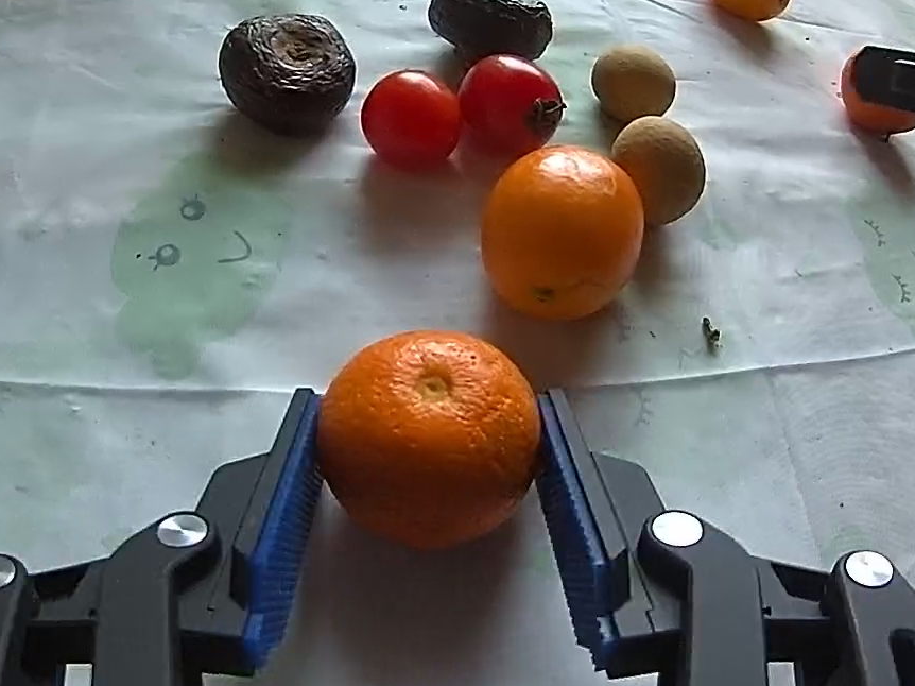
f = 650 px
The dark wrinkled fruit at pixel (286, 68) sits 17.1 cm from the camera.
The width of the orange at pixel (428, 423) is 3.7 cm.
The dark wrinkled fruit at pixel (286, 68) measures 3.8 cm across.
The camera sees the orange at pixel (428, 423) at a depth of 9.8 cm.
